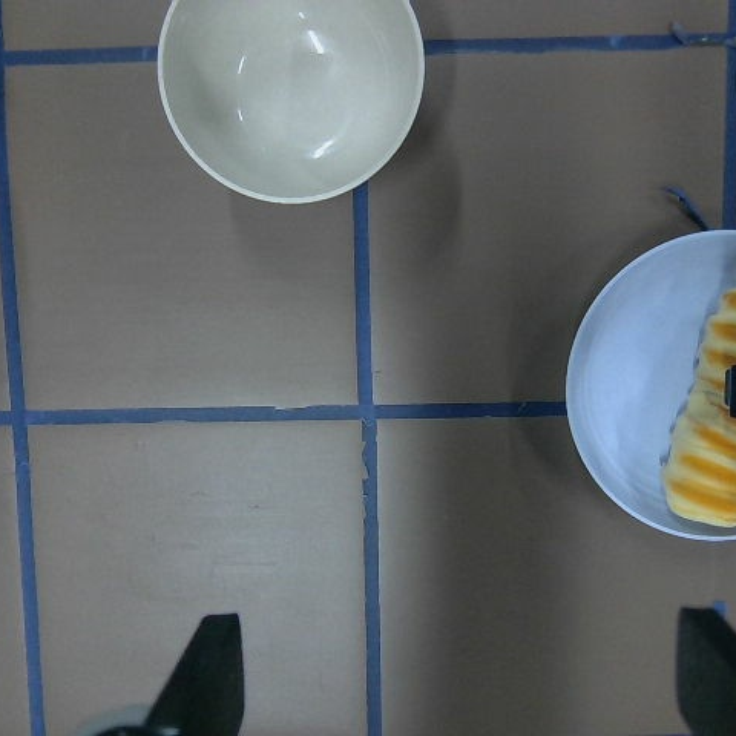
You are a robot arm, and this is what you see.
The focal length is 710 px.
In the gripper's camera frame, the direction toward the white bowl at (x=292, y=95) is up.
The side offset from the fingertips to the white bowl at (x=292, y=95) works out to 0.085 meters to the left.
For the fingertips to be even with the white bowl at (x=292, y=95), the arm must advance 0.324 meters.
